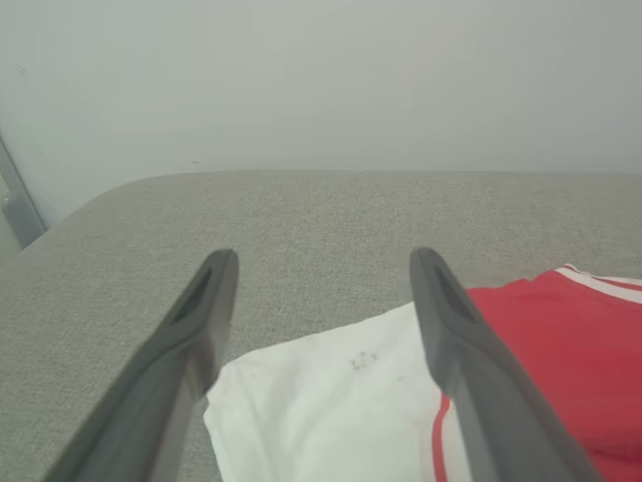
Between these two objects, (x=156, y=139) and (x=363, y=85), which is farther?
(x=156, y=139)

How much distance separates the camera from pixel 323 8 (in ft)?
1.641

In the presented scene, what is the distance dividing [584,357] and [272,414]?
14.5 centimetres

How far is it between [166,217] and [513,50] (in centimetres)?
41.7

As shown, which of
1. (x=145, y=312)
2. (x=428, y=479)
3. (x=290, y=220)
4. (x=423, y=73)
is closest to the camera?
(x=428, y=479)

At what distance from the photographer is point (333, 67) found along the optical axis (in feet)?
1.757

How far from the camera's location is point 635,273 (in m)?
0.252

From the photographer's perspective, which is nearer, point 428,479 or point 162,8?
point 428,479

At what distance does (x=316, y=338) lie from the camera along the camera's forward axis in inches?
9.42

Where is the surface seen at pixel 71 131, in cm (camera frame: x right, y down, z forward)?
(-38.4, -17.0, 67.4)

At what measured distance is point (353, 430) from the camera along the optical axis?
7.65 inches

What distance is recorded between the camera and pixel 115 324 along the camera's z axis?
0.271 metres

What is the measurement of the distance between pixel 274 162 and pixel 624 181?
1.406 ft

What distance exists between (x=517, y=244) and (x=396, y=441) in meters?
0.165

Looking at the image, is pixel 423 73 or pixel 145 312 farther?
pixel 423 73

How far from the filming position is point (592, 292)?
0.233 metres

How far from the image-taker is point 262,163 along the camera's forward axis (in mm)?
633

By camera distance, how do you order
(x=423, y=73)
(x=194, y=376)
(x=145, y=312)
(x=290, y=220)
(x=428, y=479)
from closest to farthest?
(x=194, y=376) → (x=428, y=479) → (x=145, y=312) → (x=290, y=220) → (x=423, y=73)

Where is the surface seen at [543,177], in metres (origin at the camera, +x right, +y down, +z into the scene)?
(0.199, -0.057, 0.381)

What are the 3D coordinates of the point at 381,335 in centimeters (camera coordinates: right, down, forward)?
(3.2, 5.1, 23.5)

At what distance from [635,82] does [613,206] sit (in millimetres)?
254

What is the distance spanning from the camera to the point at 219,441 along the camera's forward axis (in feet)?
0.646

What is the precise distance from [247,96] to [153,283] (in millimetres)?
359
